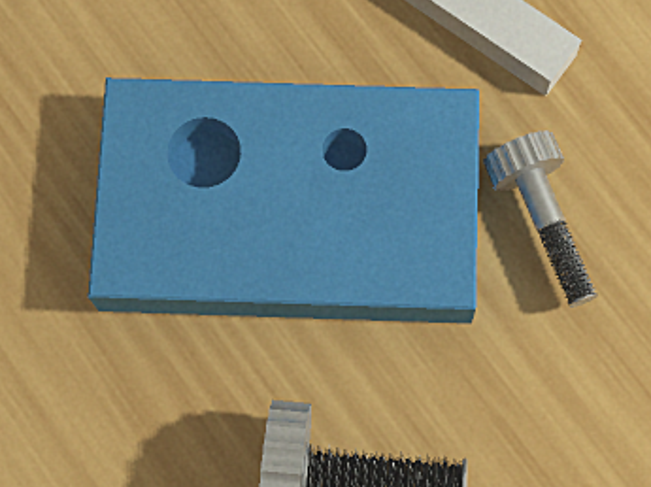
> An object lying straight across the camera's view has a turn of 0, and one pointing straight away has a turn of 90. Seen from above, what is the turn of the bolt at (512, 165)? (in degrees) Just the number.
69
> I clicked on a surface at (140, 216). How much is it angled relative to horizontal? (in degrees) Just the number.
0
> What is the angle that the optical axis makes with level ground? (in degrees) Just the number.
75
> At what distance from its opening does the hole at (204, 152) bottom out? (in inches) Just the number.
0.3
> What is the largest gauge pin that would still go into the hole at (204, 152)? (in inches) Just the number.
0.5
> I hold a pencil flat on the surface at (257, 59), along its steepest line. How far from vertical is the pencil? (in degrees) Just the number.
90
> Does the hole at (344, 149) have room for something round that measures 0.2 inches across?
yes
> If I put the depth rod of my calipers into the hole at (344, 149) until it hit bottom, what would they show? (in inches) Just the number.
0.3
